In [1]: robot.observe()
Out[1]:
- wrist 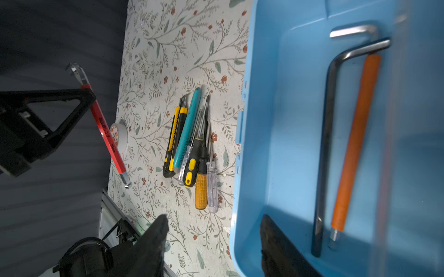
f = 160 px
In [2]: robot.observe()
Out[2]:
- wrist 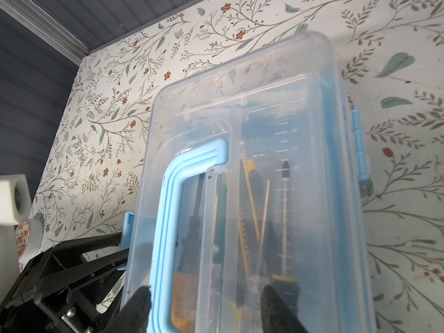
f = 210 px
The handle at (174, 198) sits 65 millimetres from the gripper's fingertips.
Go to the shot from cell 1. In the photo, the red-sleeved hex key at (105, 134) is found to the left of the gripper.
